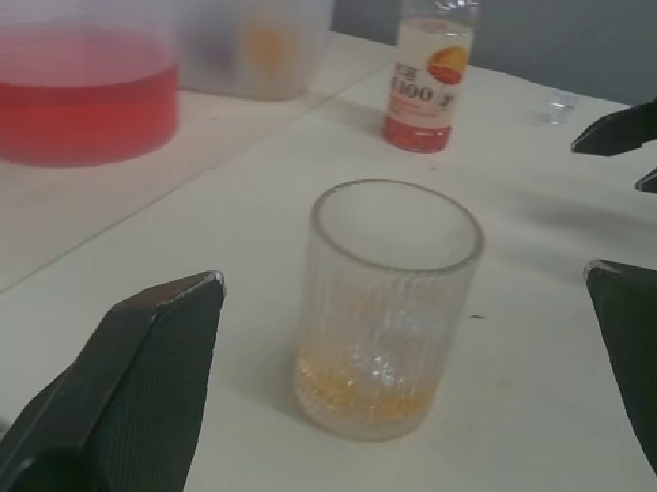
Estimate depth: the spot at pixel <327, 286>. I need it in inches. ~8.0 inches
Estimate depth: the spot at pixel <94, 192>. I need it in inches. ~15.3 inches
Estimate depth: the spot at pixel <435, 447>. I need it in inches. ~9.4 inches
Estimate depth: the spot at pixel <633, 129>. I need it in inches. ~14.8 inches
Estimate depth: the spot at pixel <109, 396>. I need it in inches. ~2.4 inches
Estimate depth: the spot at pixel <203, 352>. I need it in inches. ~3.5 inches
